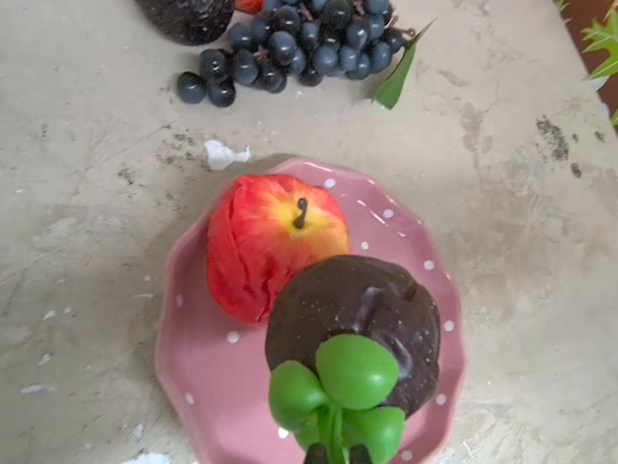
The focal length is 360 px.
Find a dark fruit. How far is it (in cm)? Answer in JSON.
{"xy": [353, 312], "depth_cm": 10.7}
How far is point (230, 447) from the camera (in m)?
0.184
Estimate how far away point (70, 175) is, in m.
0.200
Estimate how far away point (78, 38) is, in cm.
22.3
